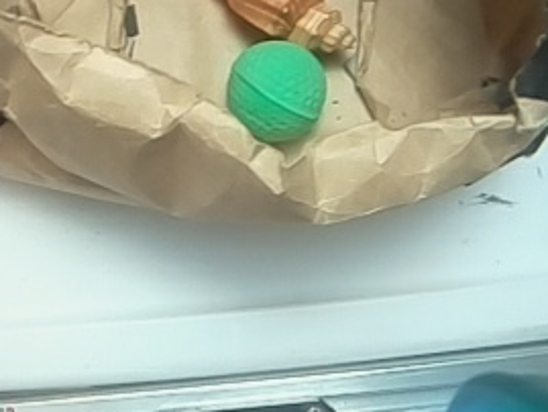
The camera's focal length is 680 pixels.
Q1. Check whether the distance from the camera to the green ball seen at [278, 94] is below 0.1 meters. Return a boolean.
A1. False

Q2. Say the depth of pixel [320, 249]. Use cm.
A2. 29.7 centimeters.

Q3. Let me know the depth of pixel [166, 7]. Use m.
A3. 0.292 meters.

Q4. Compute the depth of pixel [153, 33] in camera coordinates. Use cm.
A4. 28.9 centimeters.

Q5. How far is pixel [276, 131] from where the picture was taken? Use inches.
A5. 10.4 inches.

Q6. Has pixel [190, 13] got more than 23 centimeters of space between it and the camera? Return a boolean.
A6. True

